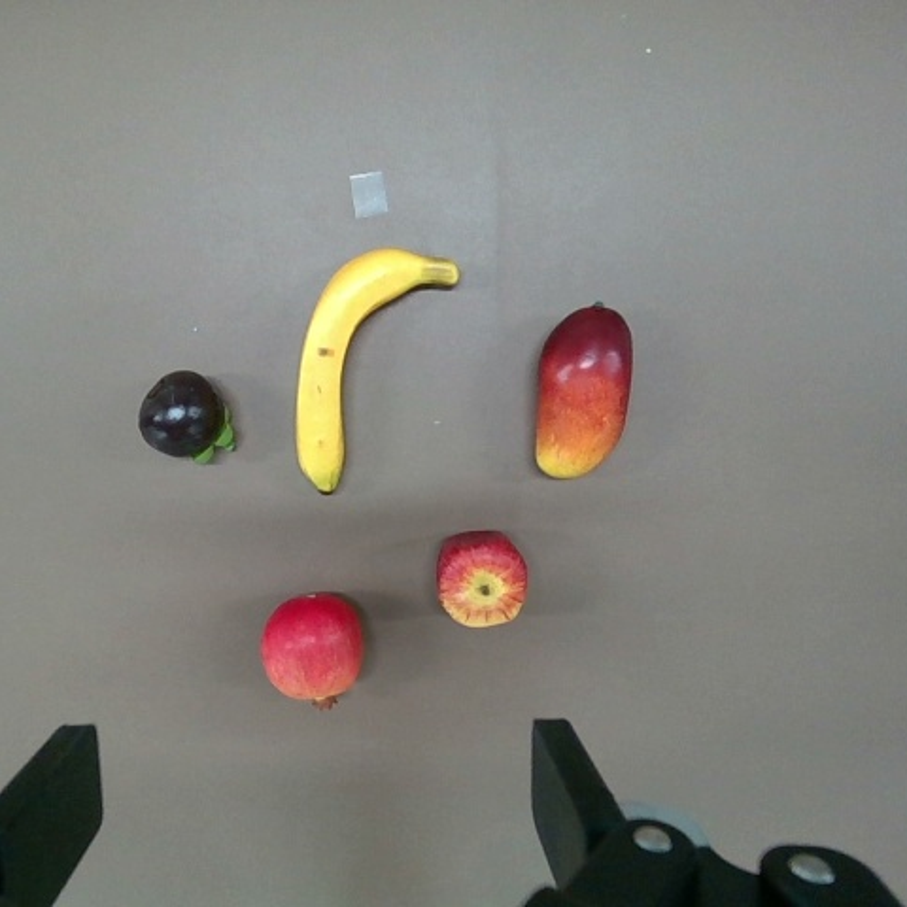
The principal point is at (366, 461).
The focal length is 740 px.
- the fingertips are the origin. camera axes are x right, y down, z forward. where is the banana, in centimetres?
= [2.0, -19.1, 34.0]
